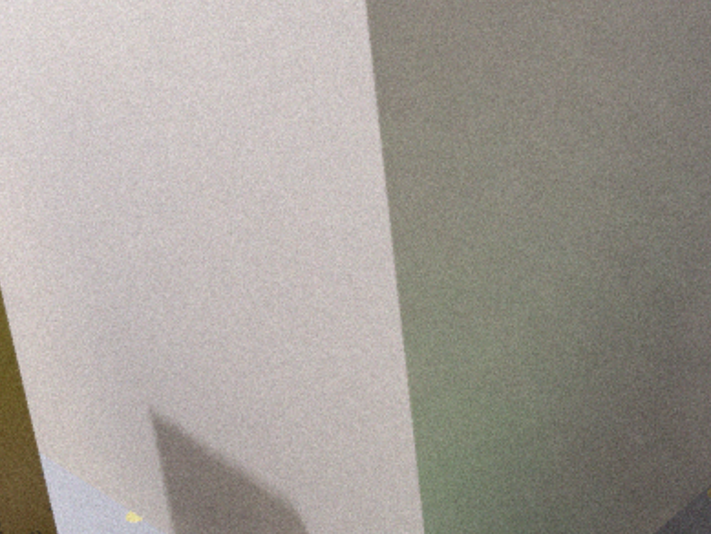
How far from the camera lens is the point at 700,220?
1.192ft

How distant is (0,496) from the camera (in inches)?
13.63

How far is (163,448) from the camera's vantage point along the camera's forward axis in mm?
399

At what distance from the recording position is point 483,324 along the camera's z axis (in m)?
0.295

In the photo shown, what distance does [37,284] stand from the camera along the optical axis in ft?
1.438

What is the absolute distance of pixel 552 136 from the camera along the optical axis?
0.300 meters

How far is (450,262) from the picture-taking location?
281mm

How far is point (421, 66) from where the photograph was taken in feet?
0.857
